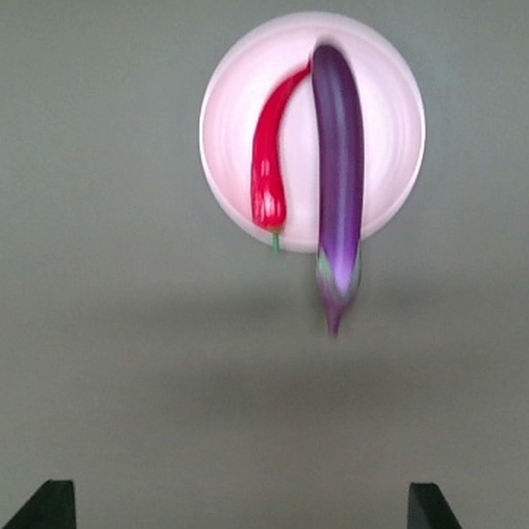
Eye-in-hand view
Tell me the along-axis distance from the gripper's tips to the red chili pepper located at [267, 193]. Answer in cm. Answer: About 34.0 centimetres.
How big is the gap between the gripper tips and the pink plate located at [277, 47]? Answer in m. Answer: About 0.427 metres straight-line.
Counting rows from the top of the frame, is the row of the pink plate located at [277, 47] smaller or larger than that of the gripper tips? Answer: The row number is smaller for the pink plate located at [277, 47].
